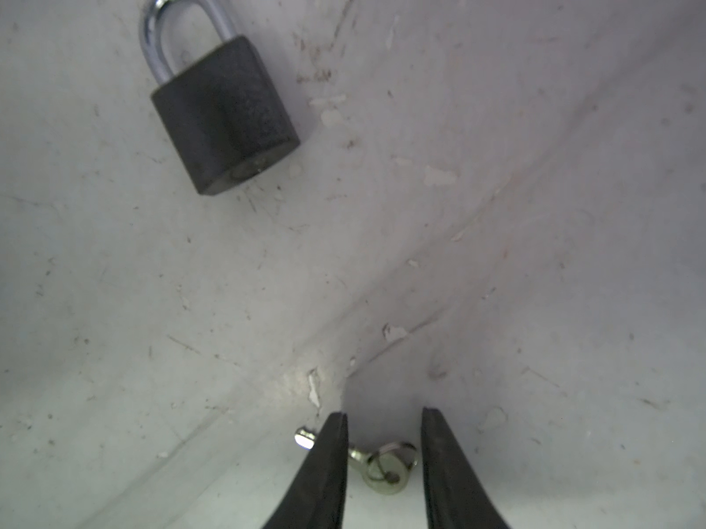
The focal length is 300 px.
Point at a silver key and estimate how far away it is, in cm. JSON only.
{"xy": [385, 471], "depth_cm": 10.1}
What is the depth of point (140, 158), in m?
0.095
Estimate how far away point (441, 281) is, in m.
0.091
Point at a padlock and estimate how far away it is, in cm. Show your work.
Position in the image: (221, 109)
Edge pixels: (157, 110), (260, 59)
Span in pixels = √((260 - 157)² + (110 - 59)²) = 115 px
Actual span ≈ 3.2 cm
Distance from the camera = focal length × actual span / span in pixels = 300 × 3.2 / 115 = 8.3 cm
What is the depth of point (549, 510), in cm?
9.7
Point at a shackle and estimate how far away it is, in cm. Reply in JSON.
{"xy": [162, 70], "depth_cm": 8.8}
